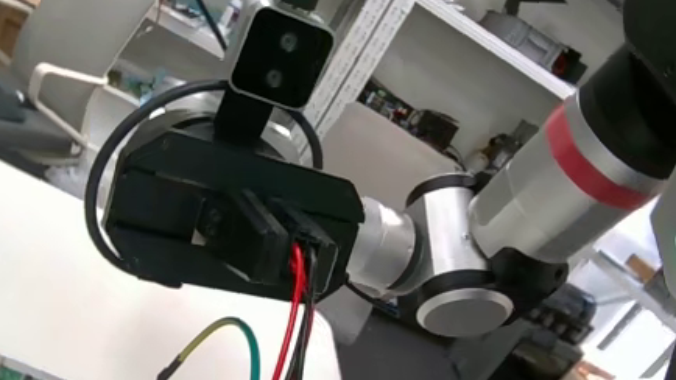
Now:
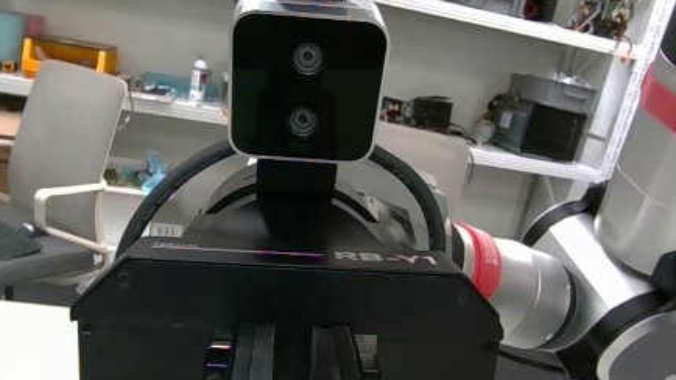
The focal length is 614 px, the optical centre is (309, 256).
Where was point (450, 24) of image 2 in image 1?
[483, 52]
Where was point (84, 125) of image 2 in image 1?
[106, 18]
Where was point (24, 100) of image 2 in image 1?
out of view
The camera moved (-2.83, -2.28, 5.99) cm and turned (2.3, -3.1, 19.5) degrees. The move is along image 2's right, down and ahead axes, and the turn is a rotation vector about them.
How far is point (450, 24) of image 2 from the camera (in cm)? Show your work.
In image 1: (483, 52)
Lens distortion: small
Corrected for the turn = (483, 52) rotated by (-2.3, 3.1, -19.5) degrees = (442, 24)
Disparity in x = 442 - 450 = -8 px, too small to triangulate
Estimated depth: about 279.1 cm
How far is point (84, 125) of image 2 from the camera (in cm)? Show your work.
In image 1: (106, 18)
Lens distortion: small
Corrected for the turn = (106, 18) rotated by (-2.3, 3.1, -19.5) degrees = (83, 123)
Disparity in y = 123 - 125 = -2 px, too small to triangulate
Estimated depth: about 171.8 cm
